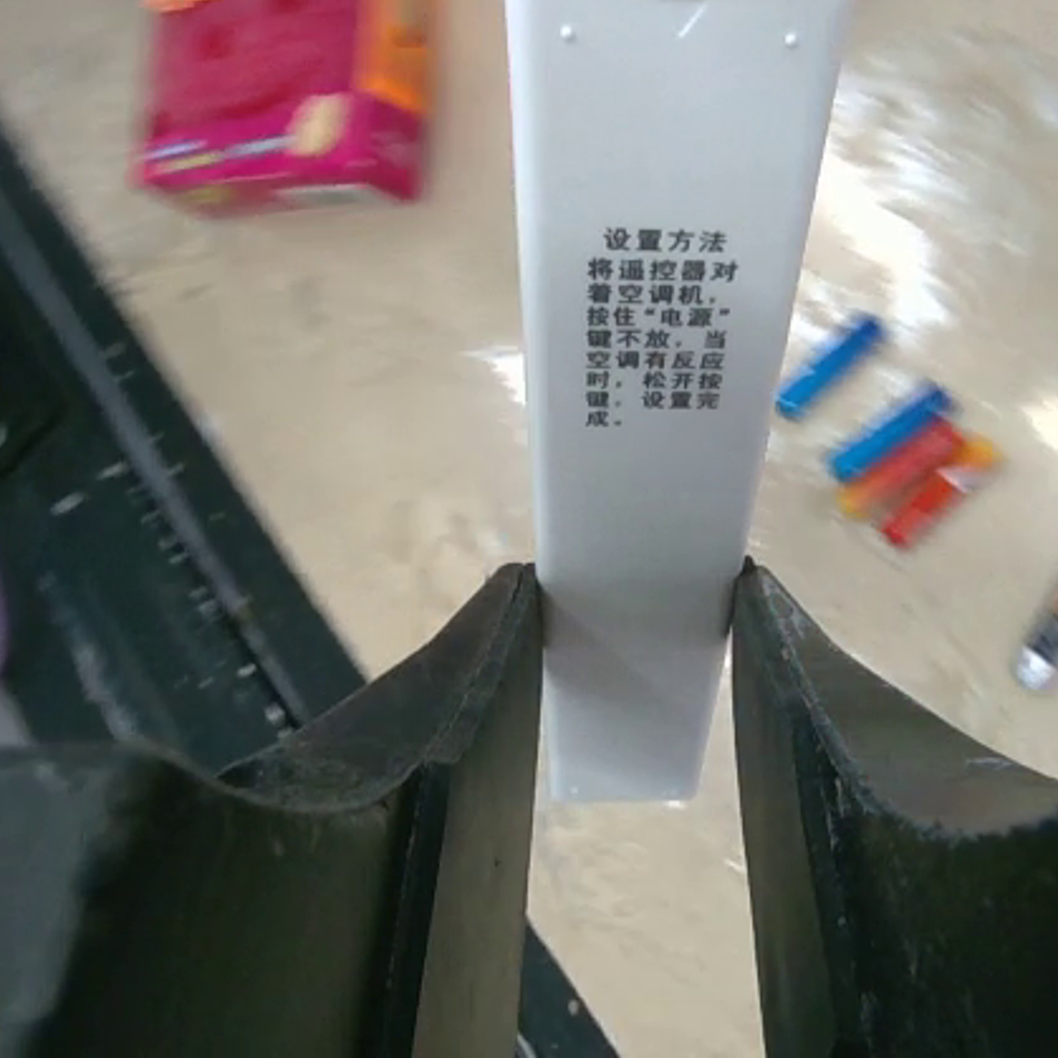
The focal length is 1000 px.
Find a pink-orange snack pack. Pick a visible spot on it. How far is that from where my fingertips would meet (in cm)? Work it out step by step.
Where the fingertips would meet: pixel (639, 587), depth: about 14.9 cm
Pink-orange snack pack: pixel (289, 11), depth: about 36.2 cm
Ahead = object depth - fingertip depth = 36.2 - 14.9 = 21.3 cm
Right of the fingertips: about -13.1 cm
Down from the fingertips: about -18.6 cm
Distance = sqrt(ahead^2 + right^2 + down^2) = sqrt(21.3^2 + (-13.1)^2 + (-18.6)^2) = 31.2 cm
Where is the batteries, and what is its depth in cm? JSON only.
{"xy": [897, 460], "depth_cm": 31.0}
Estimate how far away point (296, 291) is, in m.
0.40
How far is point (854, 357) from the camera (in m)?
0.32
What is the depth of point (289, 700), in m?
0.39
